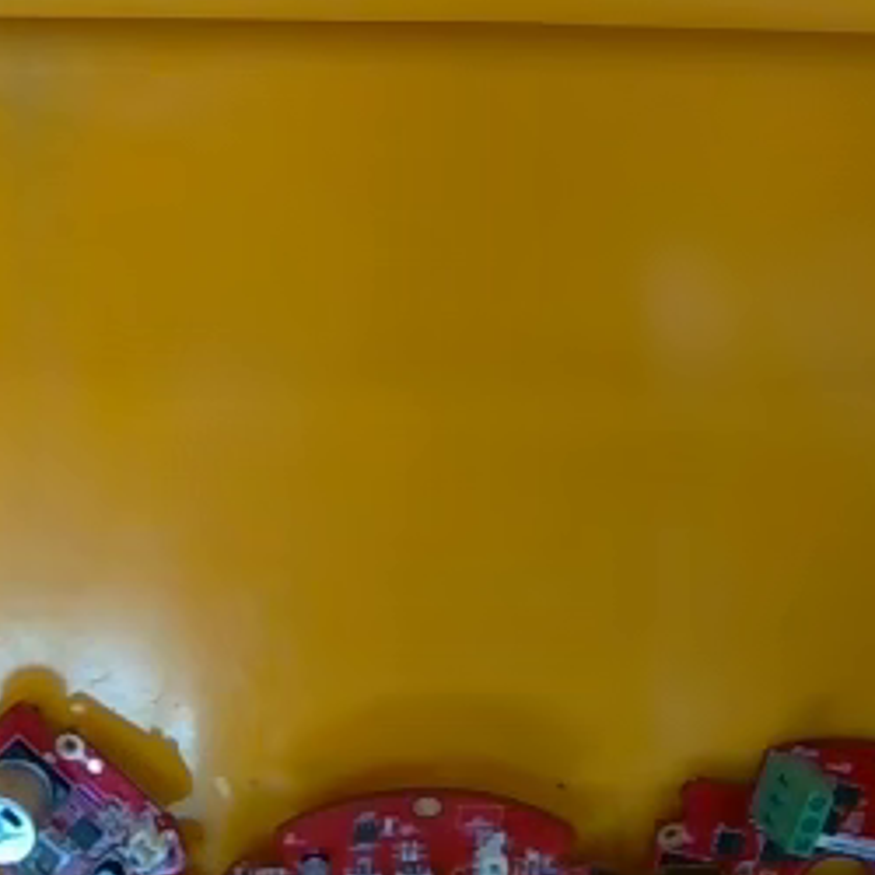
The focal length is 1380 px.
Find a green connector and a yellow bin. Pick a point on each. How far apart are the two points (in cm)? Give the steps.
Green connector: at (792, 803), depth ≈ 30.1 cm
Yellow bin: at (257, 96), depth ≈ 25.6 cm
Difference in the image plane ≈ 19.0 cm
Depth difference = 30.1 - 25.6 = 4.5 cm
Straight-line distance = sqrt(difference in the image plane^2 + depth difference^2) = sqrt(19.0^2 + 4.5^2) = 19.5 cm
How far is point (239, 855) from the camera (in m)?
0.314
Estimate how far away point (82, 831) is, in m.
0.299
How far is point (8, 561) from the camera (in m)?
0.288
